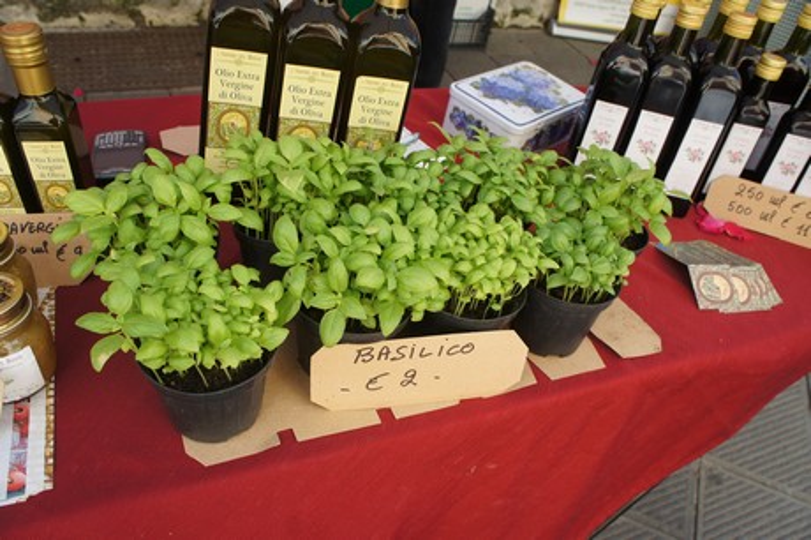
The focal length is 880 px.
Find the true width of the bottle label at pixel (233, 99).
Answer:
around 0.050 metres
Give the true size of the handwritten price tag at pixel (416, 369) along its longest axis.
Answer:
around 0.177 metres
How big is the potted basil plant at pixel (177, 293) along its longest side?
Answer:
around 0.202 metres
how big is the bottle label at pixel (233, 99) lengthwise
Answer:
around 0.111 metres
